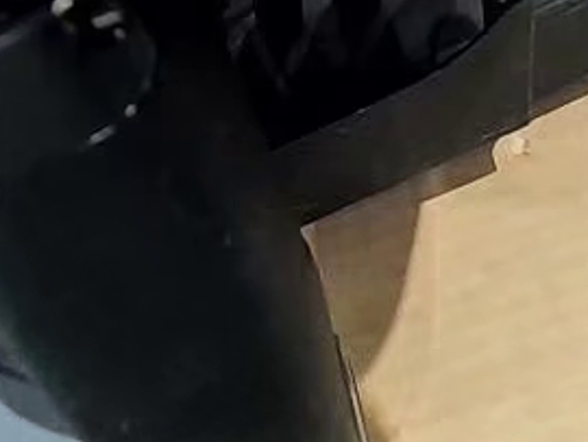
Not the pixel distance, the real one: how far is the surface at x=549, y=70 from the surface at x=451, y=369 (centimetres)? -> It's about 6.5 centimetres.
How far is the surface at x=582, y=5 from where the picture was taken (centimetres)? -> Maybe 12.5 centimetres.
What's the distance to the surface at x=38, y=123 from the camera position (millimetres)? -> Maybe 49 millimetres.
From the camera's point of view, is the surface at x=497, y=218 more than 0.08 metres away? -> Yes
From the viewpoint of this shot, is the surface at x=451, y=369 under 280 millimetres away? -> Yes
